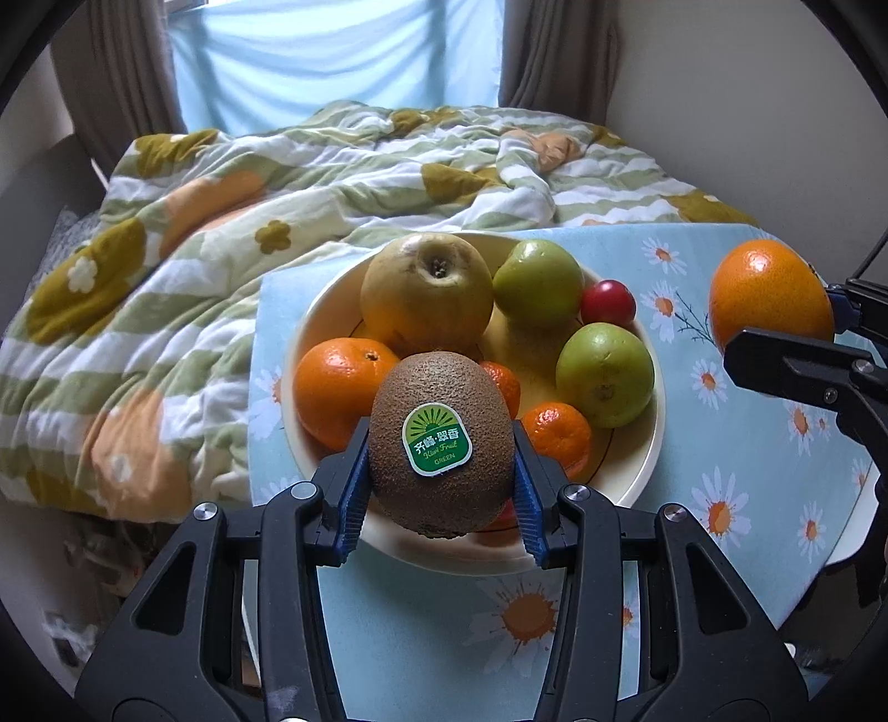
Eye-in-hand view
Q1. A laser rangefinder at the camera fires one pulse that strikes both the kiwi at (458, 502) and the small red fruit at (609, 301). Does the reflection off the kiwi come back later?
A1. No.

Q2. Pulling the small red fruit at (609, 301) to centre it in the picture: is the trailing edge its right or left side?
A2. Right.

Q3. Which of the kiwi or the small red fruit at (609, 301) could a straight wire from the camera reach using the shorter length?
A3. The kiwi.

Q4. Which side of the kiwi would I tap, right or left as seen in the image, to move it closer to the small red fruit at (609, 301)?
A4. Left.

